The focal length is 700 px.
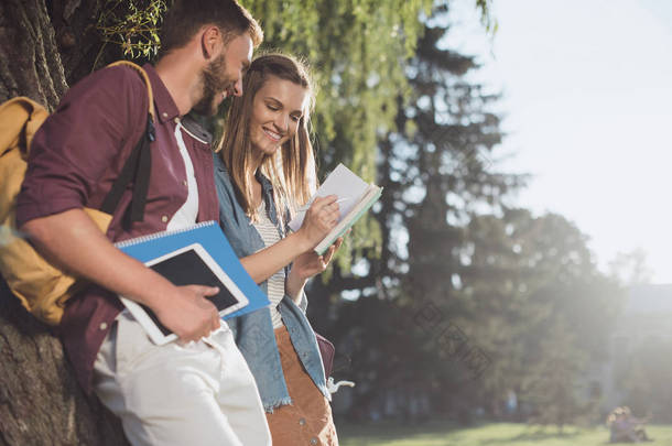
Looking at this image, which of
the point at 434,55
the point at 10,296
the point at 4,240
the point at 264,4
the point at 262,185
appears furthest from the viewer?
the point at 434,55

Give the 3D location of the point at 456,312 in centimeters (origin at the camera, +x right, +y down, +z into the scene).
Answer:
(364, 269, 2117)

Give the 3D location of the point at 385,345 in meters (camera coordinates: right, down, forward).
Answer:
(1.51, 3.78, 21.67)

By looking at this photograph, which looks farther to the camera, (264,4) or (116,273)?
(264,4)

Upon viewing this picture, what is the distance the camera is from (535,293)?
28.5 meters

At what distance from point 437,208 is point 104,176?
773 inches

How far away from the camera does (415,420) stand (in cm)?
2530

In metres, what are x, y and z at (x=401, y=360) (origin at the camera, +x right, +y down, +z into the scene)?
(2.05, 4.31, 21.95)

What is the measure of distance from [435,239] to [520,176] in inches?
172

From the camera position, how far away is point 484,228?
2184 centimetres

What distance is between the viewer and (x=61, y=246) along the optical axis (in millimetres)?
1321

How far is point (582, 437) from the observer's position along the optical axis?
74.8 ft

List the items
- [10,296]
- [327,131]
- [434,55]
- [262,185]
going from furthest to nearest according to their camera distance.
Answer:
[434,55] → [327,131] → [262,185] → [10,296]

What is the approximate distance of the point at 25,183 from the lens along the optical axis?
134 cm

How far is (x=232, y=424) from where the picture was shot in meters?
1.52

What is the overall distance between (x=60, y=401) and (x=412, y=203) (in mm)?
18837

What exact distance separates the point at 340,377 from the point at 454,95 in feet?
30.3

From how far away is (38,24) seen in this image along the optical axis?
1899mm

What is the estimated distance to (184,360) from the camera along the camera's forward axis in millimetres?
1396

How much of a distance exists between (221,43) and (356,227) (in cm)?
627

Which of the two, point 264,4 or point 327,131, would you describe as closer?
point 264,4

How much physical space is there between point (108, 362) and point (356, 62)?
22.7ft

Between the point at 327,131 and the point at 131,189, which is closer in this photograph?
the point at 131,189
